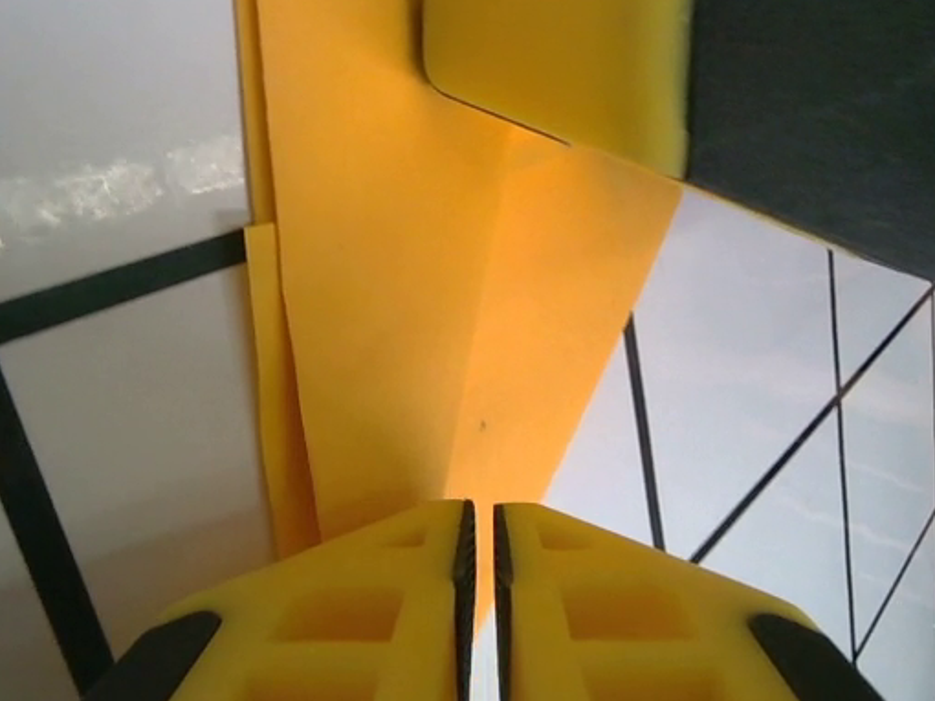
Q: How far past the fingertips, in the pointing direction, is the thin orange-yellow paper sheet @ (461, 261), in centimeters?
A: 2.9
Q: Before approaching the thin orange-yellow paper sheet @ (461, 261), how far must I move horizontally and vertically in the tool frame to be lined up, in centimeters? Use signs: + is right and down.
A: [-0.4, -2.5]
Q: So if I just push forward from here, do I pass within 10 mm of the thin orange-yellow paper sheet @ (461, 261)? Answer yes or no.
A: no
